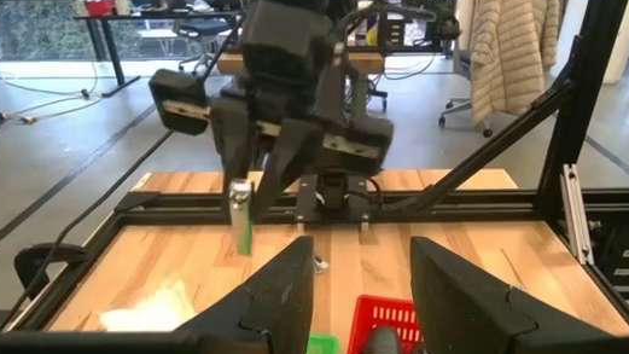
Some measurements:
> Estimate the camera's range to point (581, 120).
It's roughly 550 mm from the lens.
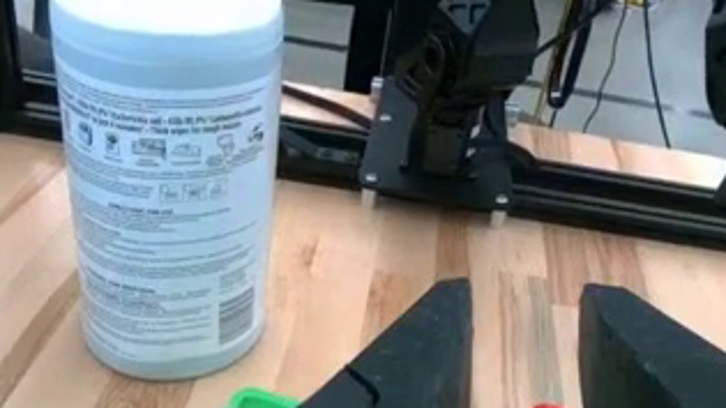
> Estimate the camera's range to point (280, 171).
It's roughly 632 mm from the lens.
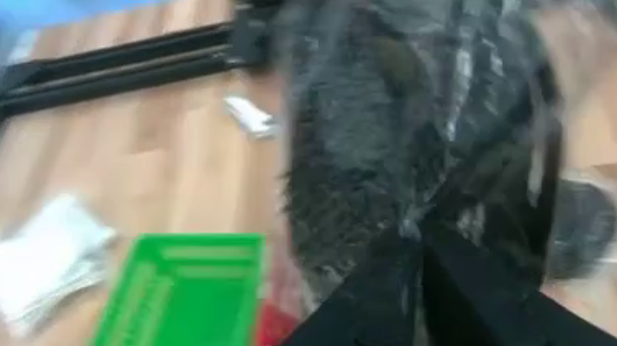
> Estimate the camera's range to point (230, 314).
It's roughly 443 mm from the lens.
